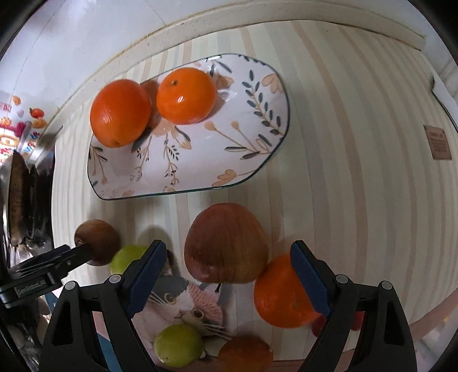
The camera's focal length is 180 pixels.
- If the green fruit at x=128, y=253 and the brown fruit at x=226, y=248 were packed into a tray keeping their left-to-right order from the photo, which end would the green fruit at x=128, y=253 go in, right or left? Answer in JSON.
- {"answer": "left"}
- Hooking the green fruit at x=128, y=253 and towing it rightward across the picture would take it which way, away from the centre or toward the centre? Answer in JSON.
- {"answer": "toward the centre"}
